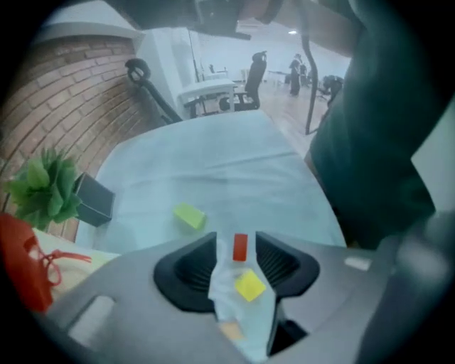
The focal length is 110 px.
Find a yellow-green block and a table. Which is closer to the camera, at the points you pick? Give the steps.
Yellow-green block: at (188, 216), depth ≈ 18.2 cm
Table: at (212, 164), depth ≈ 26.7 cm
Comparison: 18.2 < 26.7
Closer to the camera: yellow-green block
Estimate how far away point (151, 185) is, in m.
0.247
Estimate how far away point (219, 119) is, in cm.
41.1
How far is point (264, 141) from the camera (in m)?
0.307
